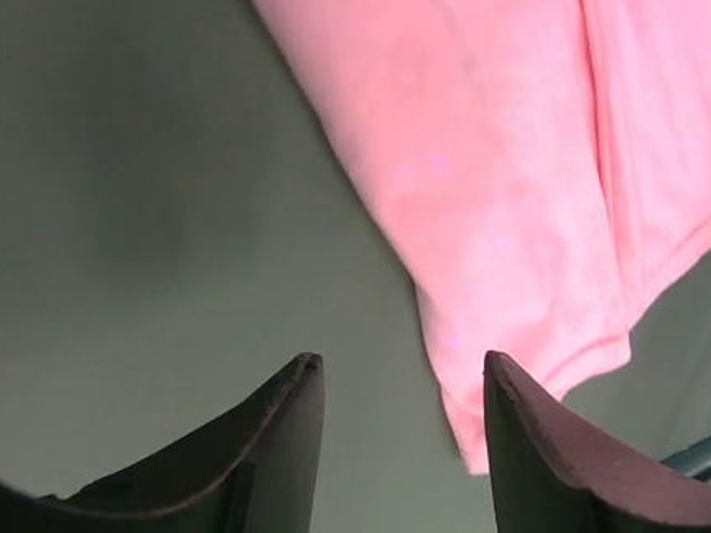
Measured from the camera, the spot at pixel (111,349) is 165 mm away.
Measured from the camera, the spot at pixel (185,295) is 169 mm away.
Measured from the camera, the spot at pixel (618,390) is 369 mm away.
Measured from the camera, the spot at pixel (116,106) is 138 mm away.
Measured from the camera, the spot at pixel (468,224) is 213 mm away.
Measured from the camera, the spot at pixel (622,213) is 267 mm away.
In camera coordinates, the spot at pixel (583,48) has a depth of 206 mm.
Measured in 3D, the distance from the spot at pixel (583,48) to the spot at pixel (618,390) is 232 mm.
